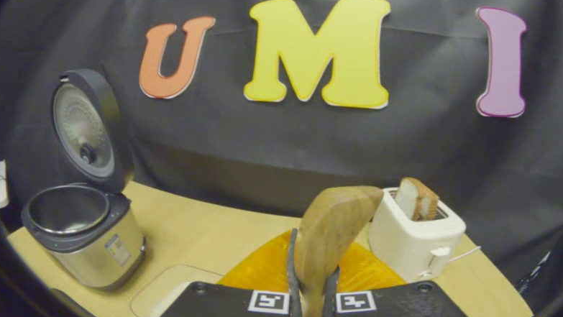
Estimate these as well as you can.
1. Compute the depth of the point at (411,134) in camera coordinates. I need it in metres.
0.458m.
2. Compute the depth of the point at (380,265) in camera coordinates. I need it in metres.
0.091m.
3. Compute the depth of the point at (377,30) in camera coordinates. I need it in metres.
0.425m.
4. Compute the depth of the point at (229,107) in camera coordinates. I need it in metres.
0.604m.
5. Compute the depth of the point at (184,87) in camera coordinates. I need it in metres.
0.641m.
6. Compute the depth of the point at (273,90) in camera coordinates. I need it in metres.
0.552m.
7. Can you tell how far the point at (349,280) is from the camera? I need it in metres.
0.083m.
